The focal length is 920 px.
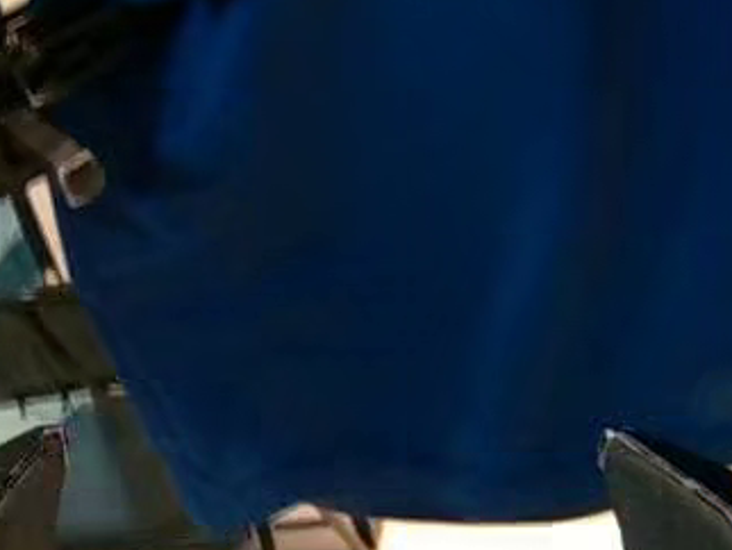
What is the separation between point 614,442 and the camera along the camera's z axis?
11.4 centimetres

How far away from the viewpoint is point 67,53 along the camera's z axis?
246 mm

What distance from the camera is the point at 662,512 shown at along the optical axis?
9.9 cm

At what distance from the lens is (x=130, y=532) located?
34.35 inches

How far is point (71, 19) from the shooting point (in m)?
0.245

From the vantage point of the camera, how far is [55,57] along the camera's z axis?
0.245 meters

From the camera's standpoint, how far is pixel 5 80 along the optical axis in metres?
0.245

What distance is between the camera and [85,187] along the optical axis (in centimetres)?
23.9

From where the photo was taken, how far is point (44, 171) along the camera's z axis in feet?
0.807
